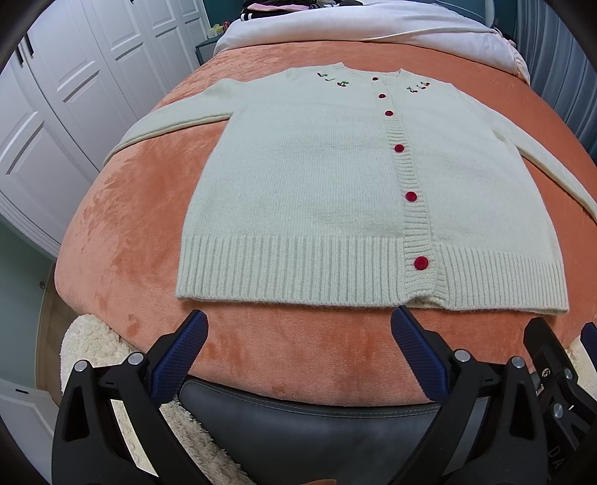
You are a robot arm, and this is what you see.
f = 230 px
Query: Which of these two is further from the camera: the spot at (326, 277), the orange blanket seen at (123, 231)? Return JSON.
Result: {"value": "orange blanket seen at (123, 231)"}
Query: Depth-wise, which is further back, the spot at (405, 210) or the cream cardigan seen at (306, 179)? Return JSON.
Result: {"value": "cream cardigan seen at (306, 179)"}
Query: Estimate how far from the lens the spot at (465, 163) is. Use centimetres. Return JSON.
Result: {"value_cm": 22.5}
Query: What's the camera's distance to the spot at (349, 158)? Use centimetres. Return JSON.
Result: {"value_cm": 24.5}
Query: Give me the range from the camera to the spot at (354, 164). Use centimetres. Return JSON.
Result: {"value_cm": 23.9}
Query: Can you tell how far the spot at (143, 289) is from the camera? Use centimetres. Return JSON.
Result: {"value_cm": 19.9}
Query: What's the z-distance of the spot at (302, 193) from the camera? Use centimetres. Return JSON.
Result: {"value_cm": 22.6}
